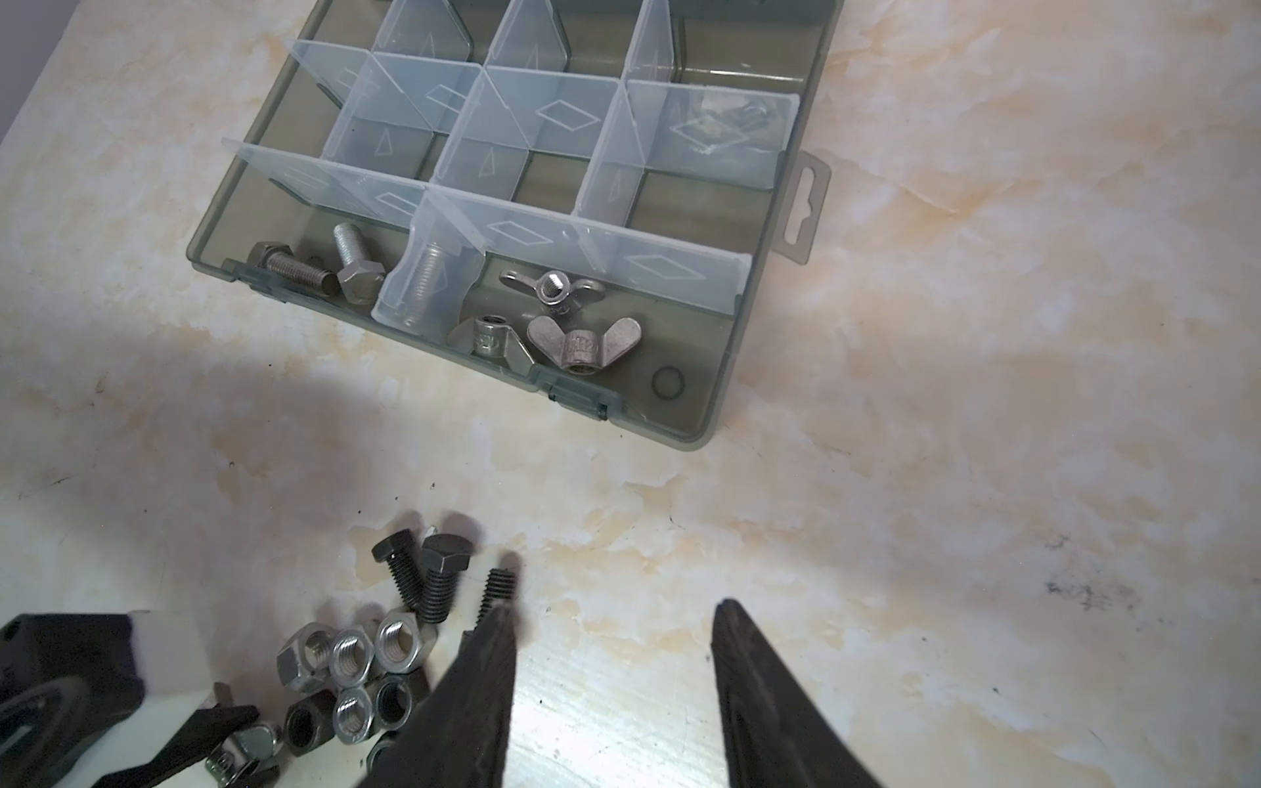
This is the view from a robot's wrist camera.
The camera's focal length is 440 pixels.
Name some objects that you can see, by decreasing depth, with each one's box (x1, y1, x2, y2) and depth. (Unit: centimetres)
1. silver bolt: [248, 242, 338, 297], 26.6 cm
2. metal hex nut: [336, 259, 385, 305], 24.6 cm
3. silver bolt: [334, 223, 385, 305], 24.5 cm
4. plastic compartment organizer box: [188, 0, 839, 449], 22.4 cm
5. metal wing nut: [447, 315, 535, 376], 21.8 cm
6. metal hex nut: [374, 608, 438, 674], 21.2 cm
7. metal hex nut: [328, 620, 380, 688], 21.1 cm
8. black rubber ring: [651, 366, 685, 401], 21.1 cm
9. metal hex nut: [284, 689, 336, 756], 20.9 cm
10. black bolt: [372, 529, 424, 611], 20.9 cm
11. metal wing nut: [527, 316, 642, 375], 20.8 cm
12. metal hex nut: [374, 669, 430, 730], 20.5 cm
13. metal hex nut: [333, 685, 379, 745], 20.4 cm
14. metal hex nut: [277, 623, 334, 693], 20.1 cm
15. metal hex nut: [420, 533, 473, 573], 19.8 cm
16. black bolt: [477, 568, 517, 624], 19.7 cm
17. black bolt: [420, 534, 473, 624], 19.7 cm

